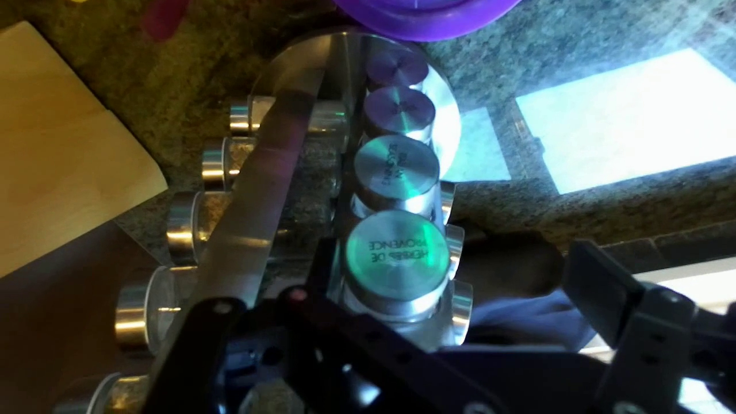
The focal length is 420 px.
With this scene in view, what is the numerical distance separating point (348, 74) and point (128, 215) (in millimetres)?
348

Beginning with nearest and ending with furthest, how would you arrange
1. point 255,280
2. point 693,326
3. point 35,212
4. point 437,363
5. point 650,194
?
point 437,363, point 693,326, point 255,280, point 35,212, point 650,194

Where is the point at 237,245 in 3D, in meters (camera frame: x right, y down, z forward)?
(-0.066, 0.018, 0.209)

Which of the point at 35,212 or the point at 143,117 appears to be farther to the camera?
the point at 143,117

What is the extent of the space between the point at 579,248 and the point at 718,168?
0.410 metres

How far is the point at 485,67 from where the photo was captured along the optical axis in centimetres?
36.8

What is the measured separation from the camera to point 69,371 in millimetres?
432

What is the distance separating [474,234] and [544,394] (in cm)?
40.6

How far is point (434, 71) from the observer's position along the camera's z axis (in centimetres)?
34.2

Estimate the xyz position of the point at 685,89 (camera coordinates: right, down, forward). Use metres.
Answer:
(0.281, -0.106, 0.378)

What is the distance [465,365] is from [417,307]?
7.6 cm

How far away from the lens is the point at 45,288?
432 mm

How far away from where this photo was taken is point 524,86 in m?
0.379

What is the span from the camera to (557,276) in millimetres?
444

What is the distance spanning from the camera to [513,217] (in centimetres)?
49.2

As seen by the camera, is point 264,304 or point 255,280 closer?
point 264,304

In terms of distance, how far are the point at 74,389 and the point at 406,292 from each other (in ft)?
0.449

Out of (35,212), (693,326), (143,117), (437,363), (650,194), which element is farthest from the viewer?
(650,194)

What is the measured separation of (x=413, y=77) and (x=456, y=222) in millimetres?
243

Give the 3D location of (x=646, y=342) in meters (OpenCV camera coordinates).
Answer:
(0.058, 0.028, 0.088)

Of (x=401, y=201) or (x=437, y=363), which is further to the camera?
(x=401, y=201)

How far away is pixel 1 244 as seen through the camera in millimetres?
279

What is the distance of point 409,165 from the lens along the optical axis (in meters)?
0.215
